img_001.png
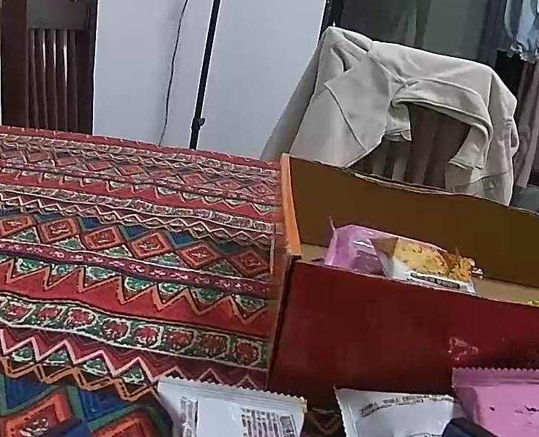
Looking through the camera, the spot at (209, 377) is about twenty-five centimetres away.
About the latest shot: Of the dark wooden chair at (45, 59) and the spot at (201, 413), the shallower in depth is the spot at (201, 413).
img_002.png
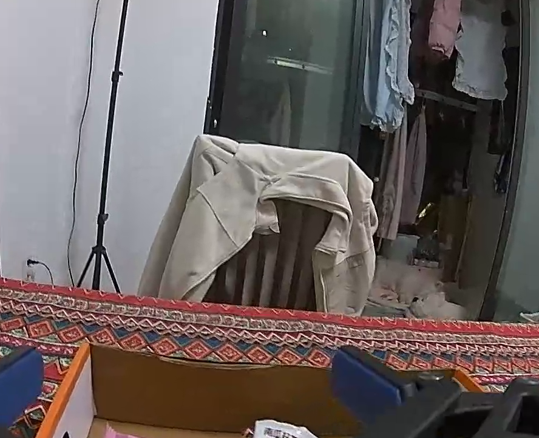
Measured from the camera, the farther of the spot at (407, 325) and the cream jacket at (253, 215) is the cream jacket at (253, 215).
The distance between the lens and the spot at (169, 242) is one hundred seventeen centimetres.
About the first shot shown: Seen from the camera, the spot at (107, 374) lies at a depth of twenty-three centimetres.
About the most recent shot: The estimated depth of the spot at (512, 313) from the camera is two hundred forty-seven centimetres.
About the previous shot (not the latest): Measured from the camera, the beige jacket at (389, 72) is one hundred twenty-one centimetres away.
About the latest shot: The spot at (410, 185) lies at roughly three hundred twenty-six centimetres from the camera.
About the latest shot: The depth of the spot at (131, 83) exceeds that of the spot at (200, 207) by fifty-six centimetres.
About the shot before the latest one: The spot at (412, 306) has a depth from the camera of twenty-two centimetres.
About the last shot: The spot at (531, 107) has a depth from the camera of two hundred twenty-one centimetres.
